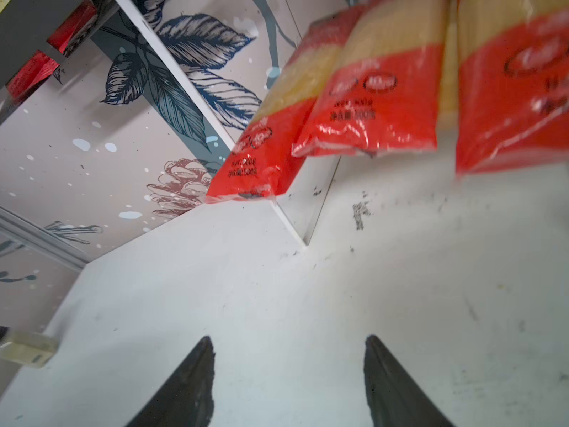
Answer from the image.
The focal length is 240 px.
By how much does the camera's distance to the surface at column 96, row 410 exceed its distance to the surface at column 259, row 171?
0.198 meters

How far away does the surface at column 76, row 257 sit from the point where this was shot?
0.771 meters

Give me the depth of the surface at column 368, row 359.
0.089 meters

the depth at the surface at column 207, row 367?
0.086 meters

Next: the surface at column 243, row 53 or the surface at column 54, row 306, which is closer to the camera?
the surface at column 243, row 53

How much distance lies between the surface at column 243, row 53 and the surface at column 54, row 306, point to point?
0.832 meters

